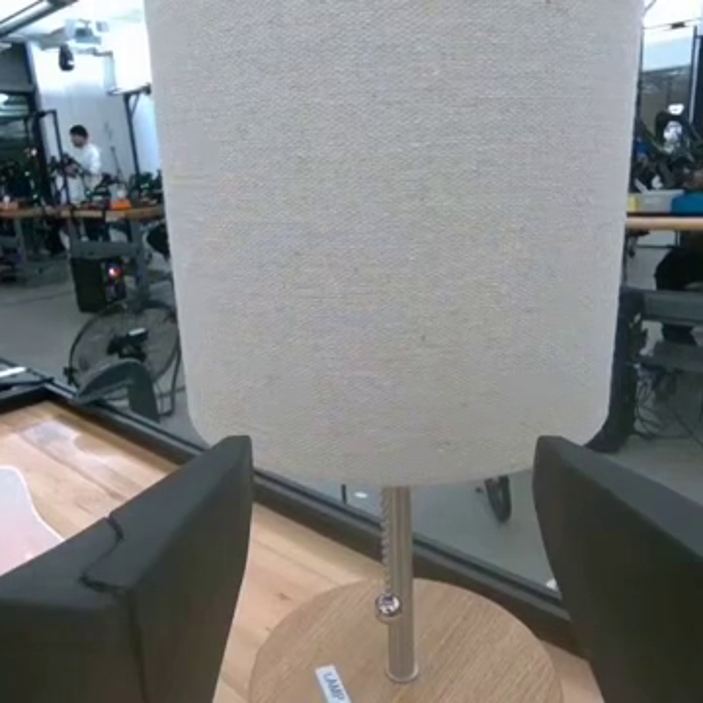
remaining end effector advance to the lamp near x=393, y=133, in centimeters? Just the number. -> 8.5
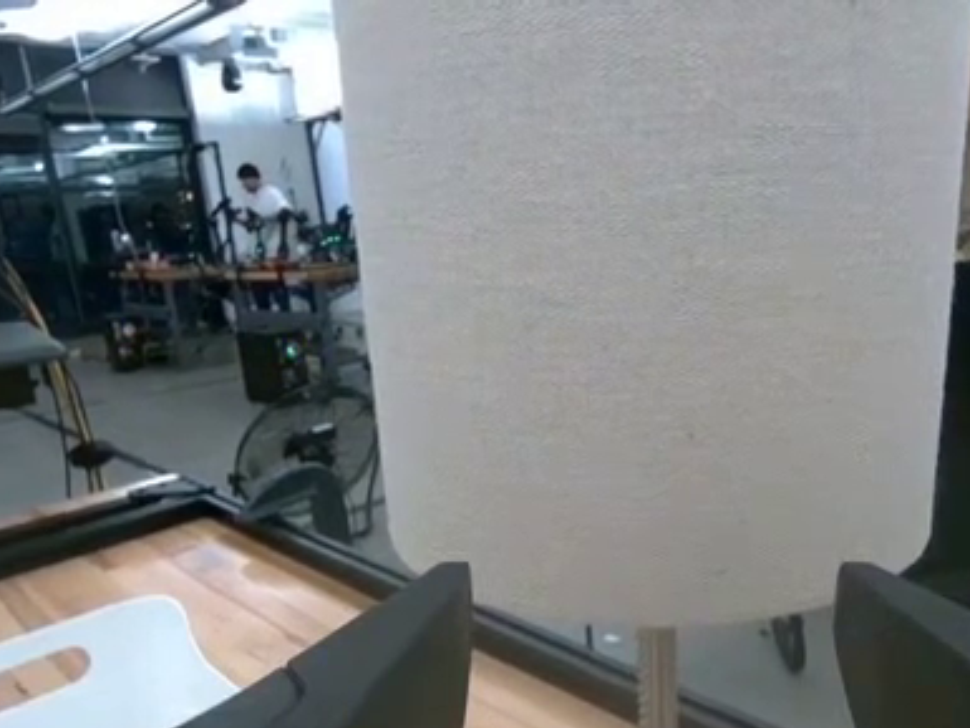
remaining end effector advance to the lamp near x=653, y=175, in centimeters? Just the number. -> 8.6
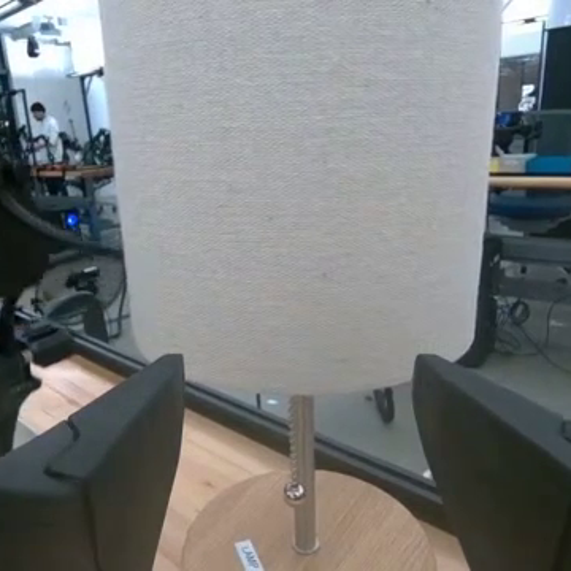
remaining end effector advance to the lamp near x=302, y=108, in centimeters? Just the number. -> 8.6
